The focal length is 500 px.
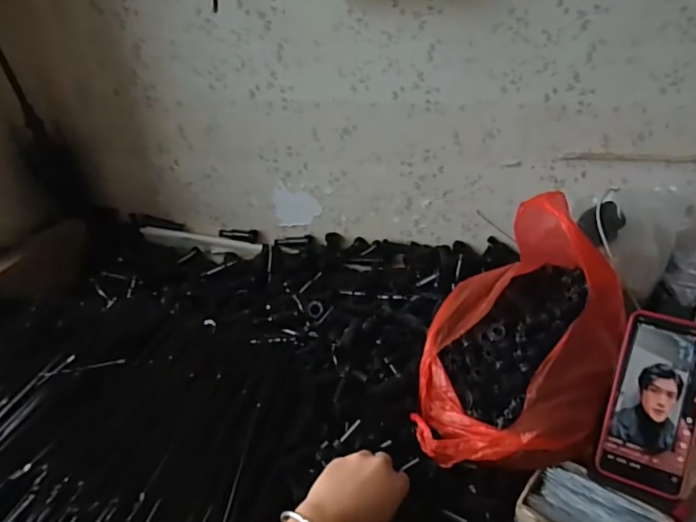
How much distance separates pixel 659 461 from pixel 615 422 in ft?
0.163

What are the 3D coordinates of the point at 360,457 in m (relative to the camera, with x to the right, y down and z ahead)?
(0.012, 0.180, 0.460)

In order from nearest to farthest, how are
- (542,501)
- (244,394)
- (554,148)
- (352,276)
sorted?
(542,501) < (244,394) < (554,148) < (352,276)

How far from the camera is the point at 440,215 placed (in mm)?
836

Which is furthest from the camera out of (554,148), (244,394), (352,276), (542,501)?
(352,276)

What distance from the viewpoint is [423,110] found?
2.472ft

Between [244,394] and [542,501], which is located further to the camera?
[244,394]

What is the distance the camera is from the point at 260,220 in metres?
0.902

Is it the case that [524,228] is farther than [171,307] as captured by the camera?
No

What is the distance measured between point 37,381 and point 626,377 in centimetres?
58.8

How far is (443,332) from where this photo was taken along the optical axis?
577 mm

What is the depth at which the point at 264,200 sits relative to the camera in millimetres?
881

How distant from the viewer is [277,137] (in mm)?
813

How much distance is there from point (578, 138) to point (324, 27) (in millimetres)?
409

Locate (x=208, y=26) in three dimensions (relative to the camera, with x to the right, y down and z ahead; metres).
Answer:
(-0.200, -0.338, 0.744)

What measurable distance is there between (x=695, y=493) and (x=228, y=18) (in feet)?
2.673

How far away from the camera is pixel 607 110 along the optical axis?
0.702 m

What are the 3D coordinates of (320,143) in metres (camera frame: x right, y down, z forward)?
(-0.043, -0.188, 0.811)

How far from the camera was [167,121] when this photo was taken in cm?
82.9

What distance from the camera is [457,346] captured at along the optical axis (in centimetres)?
56.0

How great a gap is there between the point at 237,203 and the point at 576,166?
0.564 meters

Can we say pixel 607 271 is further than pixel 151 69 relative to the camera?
No

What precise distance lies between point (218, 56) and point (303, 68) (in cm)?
12.5
